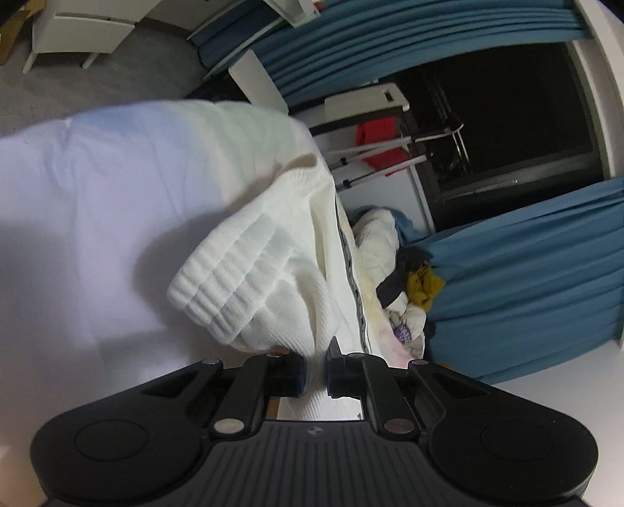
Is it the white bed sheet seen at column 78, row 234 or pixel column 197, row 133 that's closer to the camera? The white bed sheet seen at column 78, row 234.
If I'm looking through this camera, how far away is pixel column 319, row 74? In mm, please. Roughly 1402 mm from the viewpoint.
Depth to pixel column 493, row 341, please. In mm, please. That's 1851 mm.
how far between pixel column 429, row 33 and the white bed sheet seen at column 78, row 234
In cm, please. Close to 184.2 cm.
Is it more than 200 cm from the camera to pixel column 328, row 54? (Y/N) N
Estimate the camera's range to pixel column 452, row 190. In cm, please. Roughly 172.1 cm from the viewpoint.
